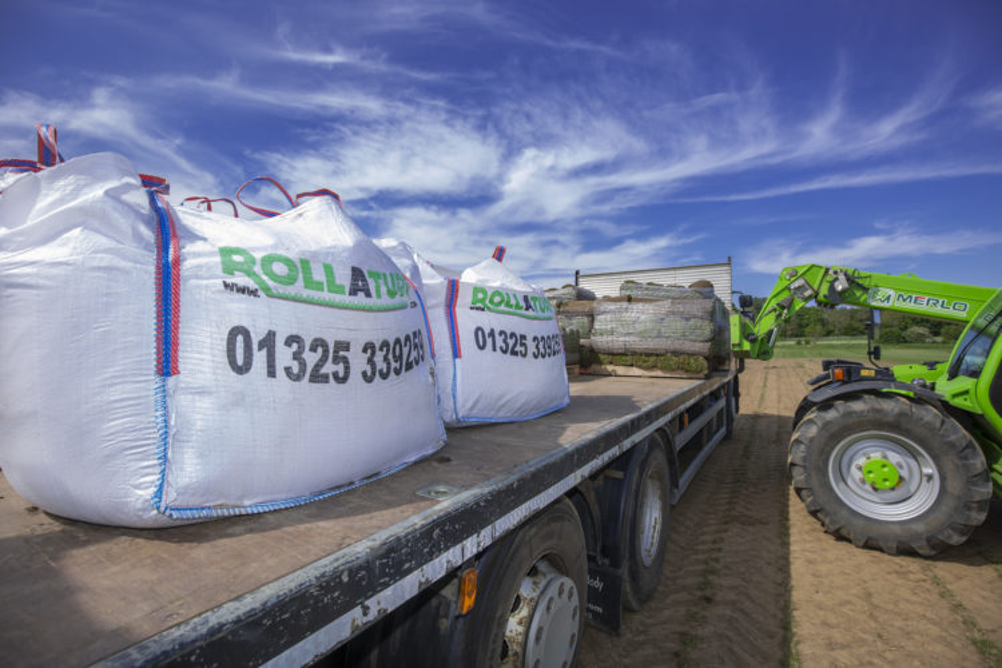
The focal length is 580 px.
Question: distance from camera to the truck tyre at [645, 527]? [metres]
Answer: 3.32 meters

Question: Along the viewing direction, how far away is the white bulk bag at [493, 346]? [metres]
Answer: 2.79 meters

Question: Determine the distance from the white bulk bag at [493, 346] to the truck tyre at [645, 527]. [metres]
Answer: 1.45 meters

Question: More than 4 meters between the camera and the surface at [302, 422]?
Answer: nope

Question: Estimate how far the surface at [22, 400] lies from the surface at [261, 394] in the physical scene. [metres]
Answer: 0.66 meters

Question: Please report the distance between the lens and the surface at [261, 394]. [metres]
Answer: 1.81 meters

Question: Determine the distance from the surface at [457, 517] to the surface at [302, 422]. [metres]
Answer: 0.58 meters

Question: How far away does the surface at [457, 517] sit from the point where this was shot? [metres]
Answer: 1.81 meters

